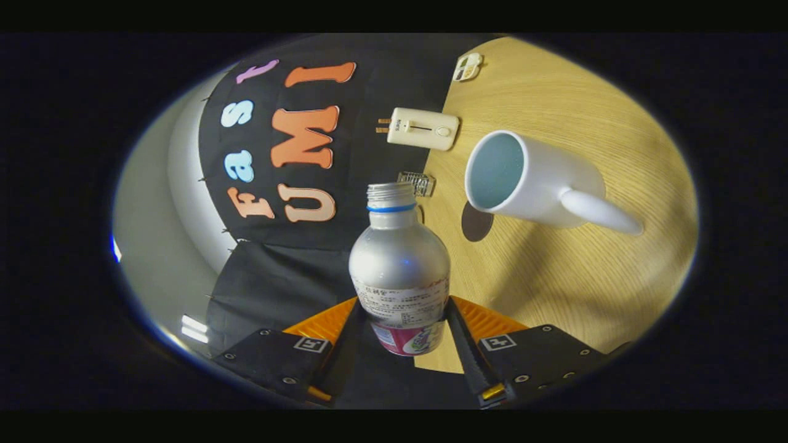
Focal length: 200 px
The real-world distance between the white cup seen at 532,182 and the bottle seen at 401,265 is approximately 10 cm.
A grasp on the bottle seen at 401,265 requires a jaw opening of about 6 cm.
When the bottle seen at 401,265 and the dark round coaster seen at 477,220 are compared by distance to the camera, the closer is the bottle.
